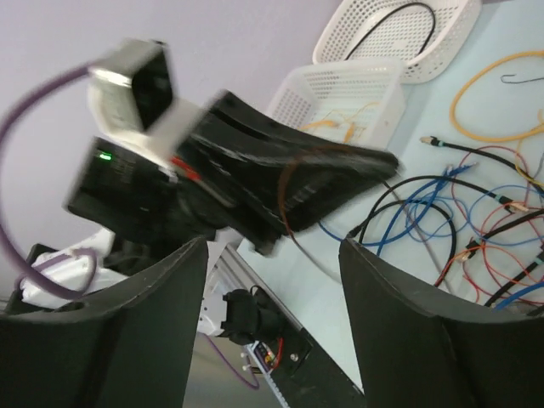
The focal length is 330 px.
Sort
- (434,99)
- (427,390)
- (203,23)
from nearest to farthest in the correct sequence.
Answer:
(427,390), (434,99), (203,23)

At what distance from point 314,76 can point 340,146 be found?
65.3 centimetres

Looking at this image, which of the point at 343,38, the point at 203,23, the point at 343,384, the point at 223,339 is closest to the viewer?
the point at 343,384

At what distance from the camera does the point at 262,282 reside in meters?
0.764

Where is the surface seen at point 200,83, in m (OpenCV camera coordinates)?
(-0.168, -0.272, 0.737)

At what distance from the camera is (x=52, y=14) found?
569 millimetres

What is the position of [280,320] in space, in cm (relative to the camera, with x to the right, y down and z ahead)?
(1.0, 22.9, 66.2)

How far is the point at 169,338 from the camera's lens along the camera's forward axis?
0.091 m

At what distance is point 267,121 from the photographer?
0.715 feet

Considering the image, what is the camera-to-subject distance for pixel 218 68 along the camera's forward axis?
2.445ft

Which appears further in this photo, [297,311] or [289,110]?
[289,110]

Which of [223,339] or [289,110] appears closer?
[223,339]

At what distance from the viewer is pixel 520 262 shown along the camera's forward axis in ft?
1.384

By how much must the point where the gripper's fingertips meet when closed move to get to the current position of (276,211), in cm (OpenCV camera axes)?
(0.2, -1.3, 7.0)

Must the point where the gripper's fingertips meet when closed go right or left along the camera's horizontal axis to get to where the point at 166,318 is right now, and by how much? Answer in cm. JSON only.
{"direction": "left", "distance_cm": 2.8}

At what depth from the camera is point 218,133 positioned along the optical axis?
20.1cm

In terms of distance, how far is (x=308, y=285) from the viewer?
2.173ft

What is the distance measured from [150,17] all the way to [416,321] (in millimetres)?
751

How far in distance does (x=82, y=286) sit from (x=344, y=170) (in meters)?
0.315

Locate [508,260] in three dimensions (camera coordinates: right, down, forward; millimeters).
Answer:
(307, 72, 433)

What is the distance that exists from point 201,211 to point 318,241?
472mm

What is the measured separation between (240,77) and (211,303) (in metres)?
0.514

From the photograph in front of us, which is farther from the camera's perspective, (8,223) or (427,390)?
(8,223)

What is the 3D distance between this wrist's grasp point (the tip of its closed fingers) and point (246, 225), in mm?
77

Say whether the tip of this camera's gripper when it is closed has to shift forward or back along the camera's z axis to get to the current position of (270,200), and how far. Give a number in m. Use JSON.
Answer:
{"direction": "forward", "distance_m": 0.067}

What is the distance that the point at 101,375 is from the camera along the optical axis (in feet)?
0.198

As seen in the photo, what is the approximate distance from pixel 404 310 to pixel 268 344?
648 millimetres
